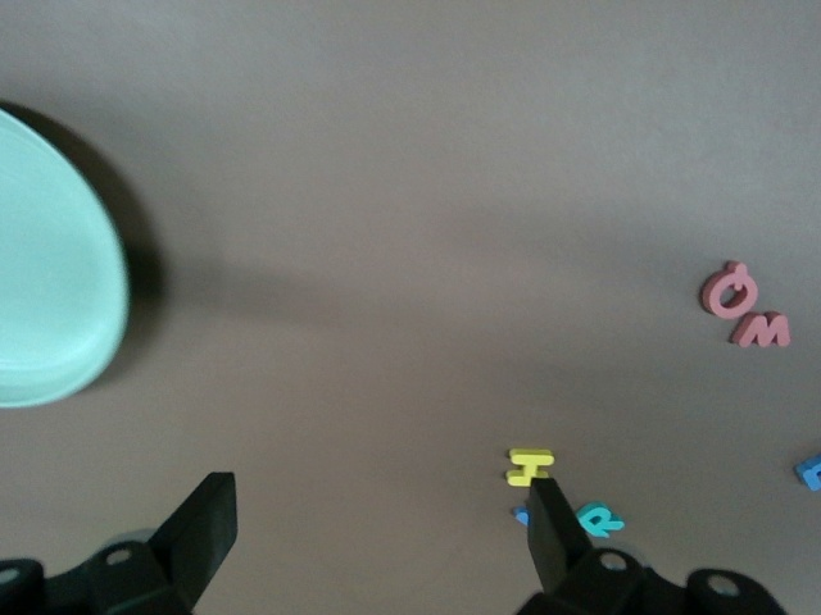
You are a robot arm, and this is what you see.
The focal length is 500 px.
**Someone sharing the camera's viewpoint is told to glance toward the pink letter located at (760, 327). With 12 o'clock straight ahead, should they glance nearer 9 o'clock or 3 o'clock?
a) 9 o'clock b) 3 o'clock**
b)

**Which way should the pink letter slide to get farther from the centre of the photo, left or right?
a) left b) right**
b)

